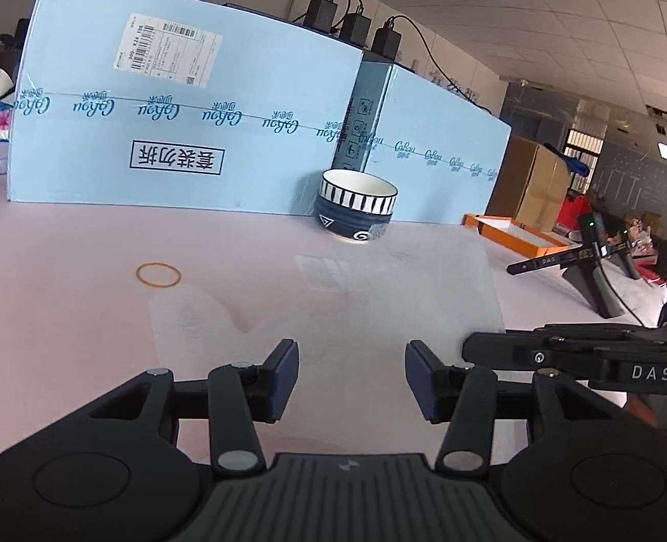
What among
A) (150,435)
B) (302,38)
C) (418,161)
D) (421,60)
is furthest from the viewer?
(421,60)

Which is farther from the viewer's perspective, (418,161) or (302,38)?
(418,161)

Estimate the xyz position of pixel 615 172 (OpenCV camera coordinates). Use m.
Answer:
(4.239, -1.457, 4.505)

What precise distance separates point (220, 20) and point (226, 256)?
30.7 cm

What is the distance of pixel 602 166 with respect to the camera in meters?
4.67

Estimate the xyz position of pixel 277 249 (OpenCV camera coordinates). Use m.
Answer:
(-0.067, -0.026, 0.457)

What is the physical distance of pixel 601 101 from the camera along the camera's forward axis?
448.7cm

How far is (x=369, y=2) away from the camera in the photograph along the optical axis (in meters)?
4.17

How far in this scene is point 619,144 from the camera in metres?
4.40

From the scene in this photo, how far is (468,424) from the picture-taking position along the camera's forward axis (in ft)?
0.24

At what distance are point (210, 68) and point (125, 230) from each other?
233 mm

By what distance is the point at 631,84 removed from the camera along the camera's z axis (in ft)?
10.87

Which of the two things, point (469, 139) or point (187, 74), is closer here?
point (187, 74)

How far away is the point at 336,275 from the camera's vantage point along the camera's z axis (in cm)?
42.4

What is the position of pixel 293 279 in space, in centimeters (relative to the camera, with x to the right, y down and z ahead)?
(-4.0, 0.9, 39.0)

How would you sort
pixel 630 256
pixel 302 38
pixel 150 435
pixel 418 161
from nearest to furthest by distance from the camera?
pixel 150 435 < pixel 302 38 < pixel 418 161 < pixel 630 256

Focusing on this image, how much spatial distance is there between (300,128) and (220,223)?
0.19 m

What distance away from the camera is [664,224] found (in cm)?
397.8

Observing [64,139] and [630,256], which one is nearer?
[64,139]

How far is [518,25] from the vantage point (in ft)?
11.14

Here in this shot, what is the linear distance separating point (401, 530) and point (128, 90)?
506 mm

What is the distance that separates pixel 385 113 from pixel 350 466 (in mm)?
633
